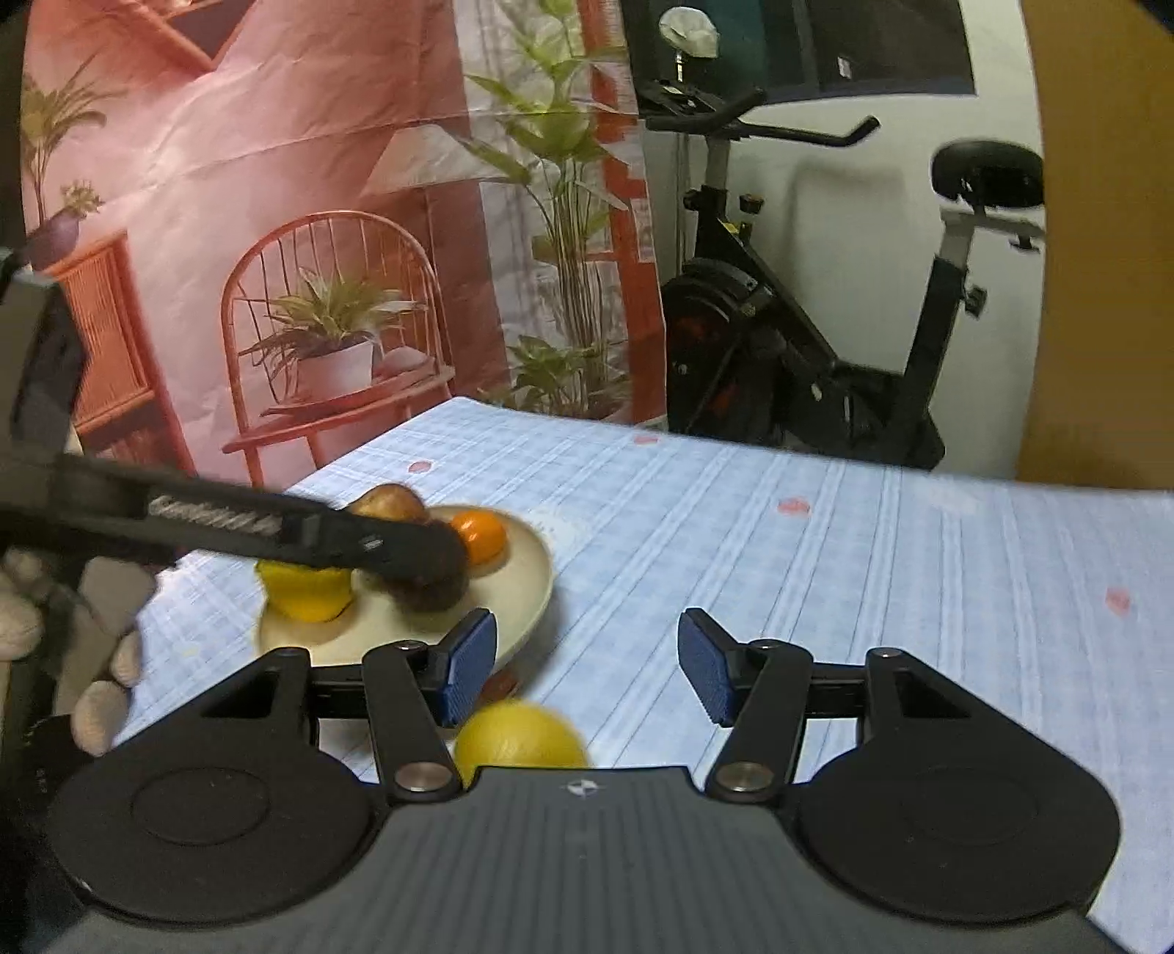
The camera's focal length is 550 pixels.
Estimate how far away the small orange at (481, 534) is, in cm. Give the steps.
Physical size ≈ 3.8 cm
Opposite edges: (469, 510), (495, 559)
Size in the image = √((495 − 469)² + (559 − 510)²) = 55 px
Distance = focal length × physical size / size in the image = 550 × 3.8 / 55 = 38.0 cm
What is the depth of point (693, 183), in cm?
129.8
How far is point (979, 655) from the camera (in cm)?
23.2
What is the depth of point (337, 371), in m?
0.903
